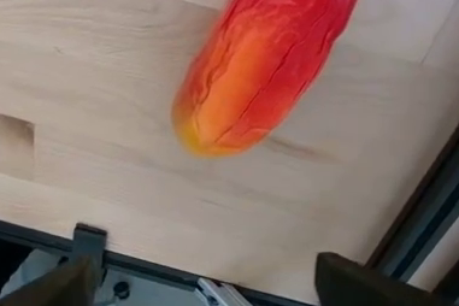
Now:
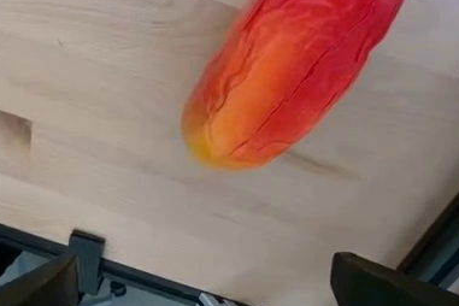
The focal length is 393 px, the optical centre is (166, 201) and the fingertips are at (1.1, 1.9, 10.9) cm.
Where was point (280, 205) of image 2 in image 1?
[267, 190]
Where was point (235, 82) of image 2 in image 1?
[216, 76]
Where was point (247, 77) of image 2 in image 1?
[226, 71]
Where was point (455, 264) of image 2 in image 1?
[429, 236]
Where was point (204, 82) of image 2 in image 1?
[189, 78]
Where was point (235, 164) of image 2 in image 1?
[221, 150]
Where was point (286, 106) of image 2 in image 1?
[262, 95]
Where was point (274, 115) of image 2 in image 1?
[252, 103]
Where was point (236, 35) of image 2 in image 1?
[215, 34]
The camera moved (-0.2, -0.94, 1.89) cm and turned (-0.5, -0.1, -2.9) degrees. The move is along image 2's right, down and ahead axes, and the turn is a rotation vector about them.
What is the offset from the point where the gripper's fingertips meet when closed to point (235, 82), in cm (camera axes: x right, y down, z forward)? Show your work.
In image 1: (216, 76)
Lens distortion: small
Without the rotation = (216, 76) rotated by (0.5, 0.1, 2.9) degrees = (223, 75)
Parallax in x = 223 − 235 = -12 px
Pixels from centre = 223 − 166 = 57 px
Depth = (focal length × move right − pixels from centre × move ahead) ÷ parallax = (393 × (-0.2) − 57 × 1.89) ÷ (-12) = (-78.6 − 107.73) ÷ (-12) = -186.33 ÷ (-12) = 15.5 cm
Right of the camera = (x − centre x) × depth ÷ focal length = (235 − 166) × 15.5 ÷ 393 = 2.7 cm
Down from the camera = (y − centre y) × depth ÷ focal length = (82 − 201) × 15.5 ÷ 393 = -4.7 cm
From the fingertips = (right, down, depth) − fingertips = (2.7, -4.7, 15.5) − (1.1, 1.9, 10.9) = (1.6, -6.6, 4.6) cm
Between the fingers? no
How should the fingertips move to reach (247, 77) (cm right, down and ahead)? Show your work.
In image 1: (226, 71)
Lens distortion: small
Without the rotation = (226, 71) rotated by (0.5, 0.1, 2.9) degrees = (233, 70)
Parallax in x = 233 − 247 = -14 px
Pixels from centre = 233 − 166 = 67 px
Depth = (focal length × move right − pixels from centre × move ahead) ÷ parallax = (393 × (-0.2) − 67 × 1.89) ÷ (-14) = (-78.6 − 126.63) ÷ (-14) = -205.23 ÷ (-14) = 14.7 cm
Right of the camera = (x − centre x) × depth ÷ focal length = (247 − 166) × 14.7 ÷ 393 = 3.0 cm
Down from the camera = (y − centre y) × depth ÷ focal length = (77 − 201) × 14.7 ÷ 393 = -4.6 cm
From the fingertips = (right, down, depth) − fingertips = (3.0, -4.6, 14.7) − (1.1, 1.9, 10.9) = (1.9, -6.5, 3.8) cm
Between the fingers? no
